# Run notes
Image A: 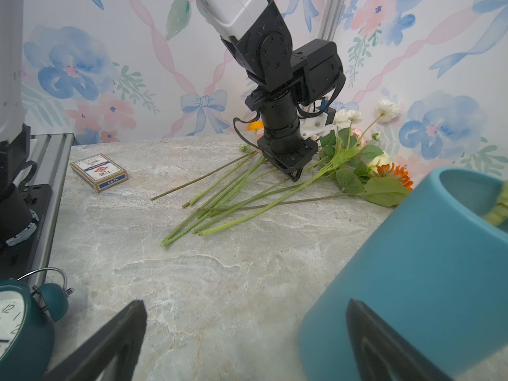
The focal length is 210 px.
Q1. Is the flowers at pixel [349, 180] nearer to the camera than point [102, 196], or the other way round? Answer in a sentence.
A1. Between point [102, 196] and the flowers at pixel [349, 180], the one closer to the camera is point [102, 196].

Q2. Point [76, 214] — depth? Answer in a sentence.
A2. Point [76, 214] sits 33 cm from the camera.

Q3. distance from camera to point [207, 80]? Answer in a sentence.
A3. The depth of point [207, 80] is 60 cm.

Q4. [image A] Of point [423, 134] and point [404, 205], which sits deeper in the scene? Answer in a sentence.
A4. Seen from the camera, of point [423, 134] and point [404, 205] the further one is point [423, 134].

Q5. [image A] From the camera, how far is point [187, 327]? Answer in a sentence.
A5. Relative to the camera, point [187, 327] sits at a depth of 24 cm.

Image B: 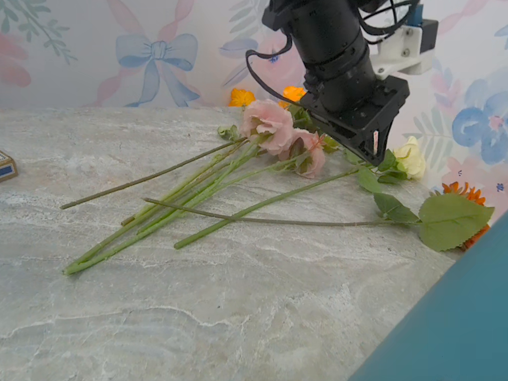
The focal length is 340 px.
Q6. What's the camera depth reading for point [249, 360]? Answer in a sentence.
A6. Along the camera's viewing axis, point [249, 360] is 27 cm out.

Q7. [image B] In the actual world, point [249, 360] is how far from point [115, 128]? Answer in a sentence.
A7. Measured in 3D, the distance from point [249, 360] to point [115, 128] is 38 cm.

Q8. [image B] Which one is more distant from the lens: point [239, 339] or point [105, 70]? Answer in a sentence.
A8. When point [239, 339] and point [105, 70] are compared by camera distance, the farther is point [105, 70].

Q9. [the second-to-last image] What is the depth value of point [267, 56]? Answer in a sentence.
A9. Point [267, 56] has a depth from the camera of 25 cm.

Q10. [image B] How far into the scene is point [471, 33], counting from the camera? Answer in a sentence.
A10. Looking through the camera, point [471, 33] is about 56 cm away.

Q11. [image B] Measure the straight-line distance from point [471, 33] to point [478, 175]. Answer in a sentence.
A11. The distance of point [471, 33] from point [478, 175] is about 22 cm.

